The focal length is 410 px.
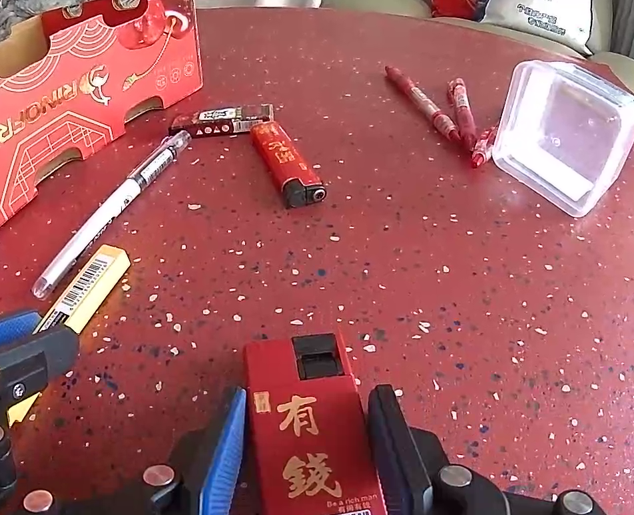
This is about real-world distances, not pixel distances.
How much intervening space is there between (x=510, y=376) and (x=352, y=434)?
2.58 inches

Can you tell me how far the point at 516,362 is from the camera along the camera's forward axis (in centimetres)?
13.7

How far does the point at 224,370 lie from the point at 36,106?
0.19 m

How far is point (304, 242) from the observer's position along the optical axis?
18.0 centimetres

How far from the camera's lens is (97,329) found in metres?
0.14

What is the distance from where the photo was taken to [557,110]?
189mm

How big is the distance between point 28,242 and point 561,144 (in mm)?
301

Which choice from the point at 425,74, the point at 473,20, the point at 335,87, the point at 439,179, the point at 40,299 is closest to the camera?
the point at 40,299

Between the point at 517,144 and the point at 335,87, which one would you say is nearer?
the point at 517,144

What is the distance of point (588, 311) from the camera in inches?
6.05

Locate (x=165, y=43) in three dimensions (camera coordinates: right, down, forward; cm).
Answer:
(-10.8, -15.8, 25.6)

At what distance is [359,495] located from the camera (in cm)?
9.7

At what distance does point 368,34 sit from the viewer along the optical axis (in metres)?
0.45

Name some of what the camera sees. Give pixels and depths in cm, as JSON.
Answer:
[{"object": "red box", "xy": [315, 458], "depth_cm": 10.4}, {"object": "yellow case", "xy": [91, 277], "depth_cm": 15.2}]

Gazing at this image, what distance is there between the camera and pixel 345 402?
0.380 feet

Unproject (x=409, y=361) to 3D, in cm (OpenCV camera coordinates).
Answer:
(3.3, 3.6, 13.8)

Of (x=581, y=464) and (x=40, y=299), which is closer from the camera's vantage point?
(x=581, y=464)

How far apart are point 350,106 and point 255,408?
232 millimetres
